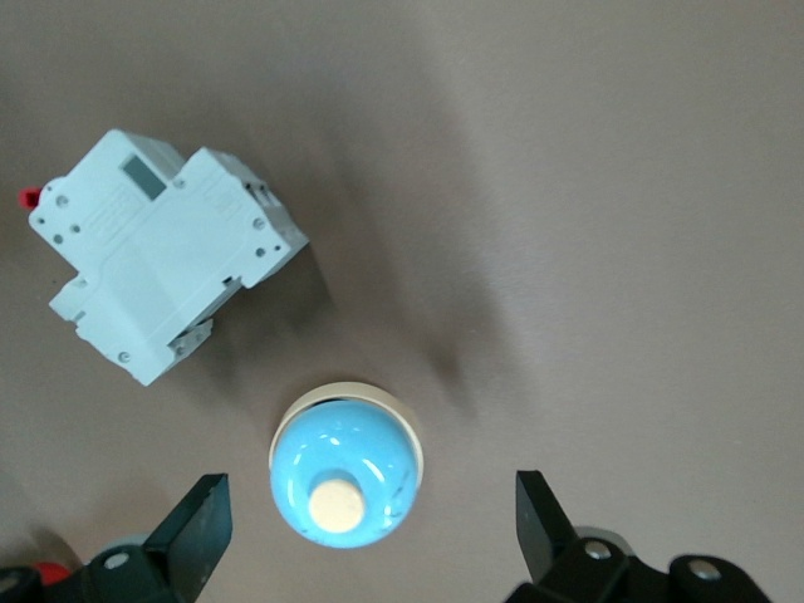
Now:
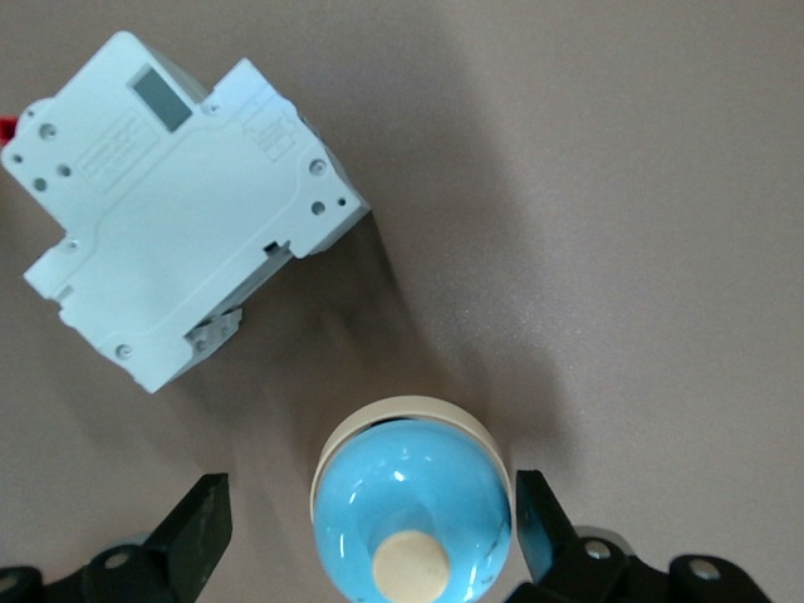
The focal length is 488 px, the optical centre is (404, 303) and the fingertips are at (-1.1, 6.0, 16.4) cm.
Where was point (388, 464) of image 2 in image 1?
[324, 434]
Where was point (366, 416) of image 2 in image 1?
[311, 397]
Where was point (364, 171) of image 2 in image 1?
[303, 212]
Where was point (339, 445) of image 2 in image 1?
[290, 419]
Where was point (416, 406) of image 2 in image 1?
[348, 390]
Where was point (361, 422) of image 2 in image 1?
[307, 402]
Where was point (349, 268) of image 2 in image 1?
[294, 285]
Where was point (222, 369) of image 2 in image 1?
[200, 364]
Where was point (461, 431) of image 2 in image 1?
[380, 408]
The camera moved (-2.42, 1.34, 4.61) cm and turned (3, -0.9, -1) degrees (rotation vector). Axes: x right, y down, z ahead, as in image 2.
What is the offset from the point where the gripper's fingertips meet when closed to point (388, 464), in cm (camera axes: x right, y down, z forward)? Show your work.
Same point in image 1: (324, 434)
Lens distortion: small
Without the rotation = (324, 434) rotated by (-3, 0.9, 1) degrees = (328, 460)
Disparity in x = 328 - 388 = -60 px
Pixels from centre = 328 - 404 = -76 px
Depth = (focal length * move right - pixels from centre * move ahead) / disparity = (488 * (-2.42) - (-76) * 4.61) / (-60) = (-1180.96 - (-350.36)) / (-60) = -830.6 / (-60) = 13.8 cm
Right of the camera = (x - centre x) * depth / focal length = (388 - 404) * 13.8 / 488 = -0.5 cm
Down from the camera = (y - centre y) * depth / focal length = (464 - 303) * 13.8 / 488 = 4.6 cm
Offset = (right, down, depth) - fingertips = (-0.5, 4.6, 13.8) - (-1.1, 6.0, 16.4) = (0.6, -1.4, -2.6) cm
If I closed now, would that point be between the fingertips? maybe
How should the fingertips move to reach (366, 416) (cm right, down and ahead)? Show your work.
Same point in image 1: (311, 397)
Lens distortion: small
Without the rotation = (311, 397) rotated by (-3, 0.9, 1) degrees = (316, 422)
Disparity in x = 316 - 366 = -50 px
Pixels from centre = 316 - 404 = -88 px
Depth = (focal length * move right - pixels from centre * move ahead) / disparity = (488 * (-2.42) - (-88) * 4.61) / (-50) = (-1180.96 - (-405.68)) / (-50) = -775.28 / (-50) = 15.5 cm
Right of the camera = (x - centre x) * depth / focal length = (366 - 404) * 15.5 / 488 = -1.2 cm
Down from the camera = (y - centre y) * depth / focal length = (416 - 303) * 15.5 / 488 = 3.6 cm
Offset = (right, down, depth) - fingertips = (-1.2, 3.6, 15.5) - (-1.1, 6.0, 16.4) = (-0.1, -2.4, -0.9) cm
If I closed now, would that point be between the fingertips? no
